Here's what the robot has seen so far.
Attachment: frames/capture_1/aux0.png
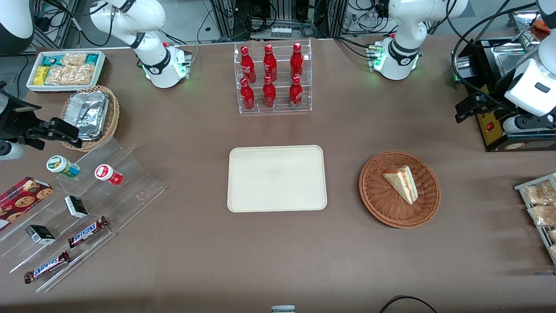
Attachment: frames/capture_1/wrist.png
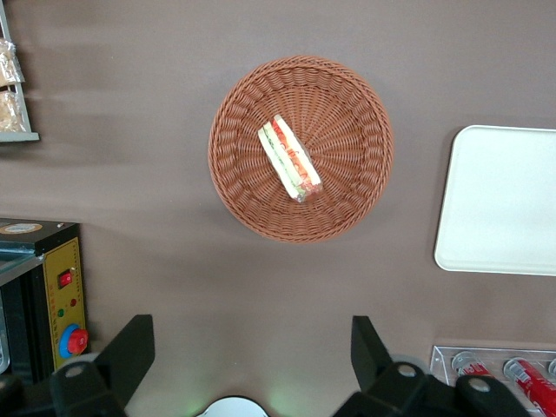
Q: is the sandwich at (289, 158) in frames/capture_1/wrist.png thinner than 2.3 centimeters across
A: no
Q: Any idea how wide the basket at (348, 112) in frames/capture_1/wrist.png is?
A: around 29.2 centimeters
